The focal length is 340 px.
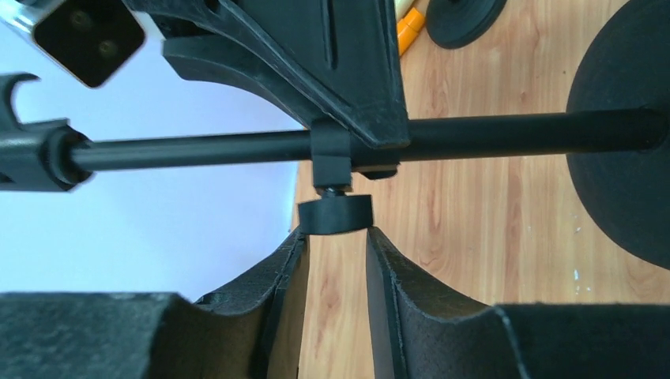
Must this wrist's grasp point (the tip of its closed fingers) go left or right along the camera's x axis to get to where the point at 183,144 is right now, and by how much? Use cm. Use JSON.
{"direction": "left", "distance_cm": 5.7}

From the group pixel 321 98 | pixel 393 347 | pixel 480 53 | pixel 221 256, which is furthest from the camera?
pixel 221 256

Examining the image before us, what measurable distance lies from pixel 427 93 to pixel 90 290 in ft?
1.855

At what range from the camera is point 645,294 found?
246 millimetres

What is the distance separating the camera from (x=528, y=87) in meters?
0.339

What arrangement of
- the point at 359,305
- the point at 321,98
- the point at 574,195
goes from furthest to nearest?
the point at 359,305, the point at 574,195, the point at 321,98

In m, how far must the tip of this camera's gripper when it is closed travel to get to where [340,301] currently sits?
0.397

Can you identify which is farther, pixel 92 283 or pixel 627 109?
pixel 92 283

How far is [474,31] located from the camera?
1.280 feet

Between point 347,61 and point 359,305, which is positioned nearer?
point 347,61

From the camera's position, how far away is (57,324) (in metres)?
0.032

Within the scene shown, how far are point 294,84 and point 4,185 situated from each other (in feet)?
0.383

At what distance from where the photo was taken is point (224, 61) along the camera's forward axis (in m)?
0.152

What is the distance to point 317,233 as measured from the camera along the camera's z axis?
0.122 meters

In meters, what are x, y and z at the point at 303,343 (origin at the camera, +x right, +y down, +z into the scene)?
(-0.063, 0.256, 0.578)

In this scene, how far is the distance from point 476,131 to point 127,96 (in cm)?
59.0

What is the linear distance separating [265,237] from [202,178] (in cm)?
16.3

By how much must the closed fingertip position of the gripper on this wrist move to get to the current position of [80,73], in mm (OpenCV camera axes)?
(-122, -74, 11)

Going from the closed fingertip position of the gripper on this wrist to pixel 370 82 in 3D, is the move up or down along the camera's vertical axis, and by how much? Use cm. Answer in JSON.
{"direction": "up", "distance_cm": 5.6}

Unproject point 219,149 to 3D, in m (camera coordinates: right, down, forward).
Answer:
(-0.045, -0.016, 0.127)

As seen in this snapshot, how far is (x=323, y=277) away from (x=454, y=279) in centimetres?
24.9

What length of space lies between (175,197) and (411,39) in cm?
45.3

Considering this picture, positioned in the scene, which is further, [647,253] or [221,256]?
[221,256]

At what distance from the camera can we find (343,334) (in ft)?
1.646

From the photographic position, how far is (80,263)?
0.500 meters

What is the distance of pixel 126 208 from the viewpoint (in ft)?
1.763

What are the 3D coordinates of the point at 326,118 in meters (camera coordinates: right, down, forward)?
(-0.005, -0.027, 0.125)
